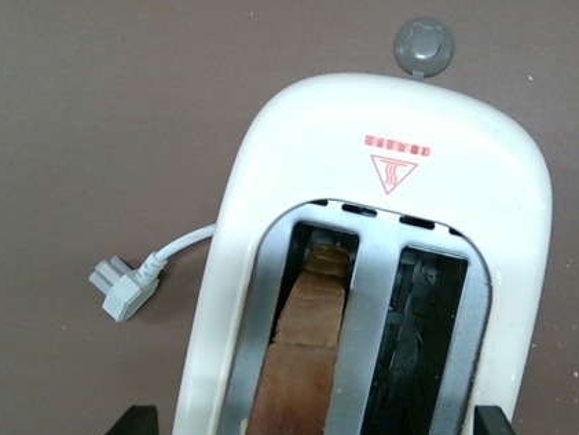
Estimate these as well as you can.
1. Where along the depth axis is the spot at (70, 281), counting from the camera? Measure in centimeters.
38.8 cm
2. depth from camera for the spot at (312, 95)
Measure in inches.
7.8 in
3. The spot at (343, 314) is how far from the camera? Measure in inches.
7.9 in
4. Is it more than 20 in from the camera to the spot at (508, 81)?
no
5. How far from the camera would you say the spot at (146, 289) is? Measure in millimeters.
359 mm
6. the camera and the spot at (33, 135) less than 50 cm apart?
yes
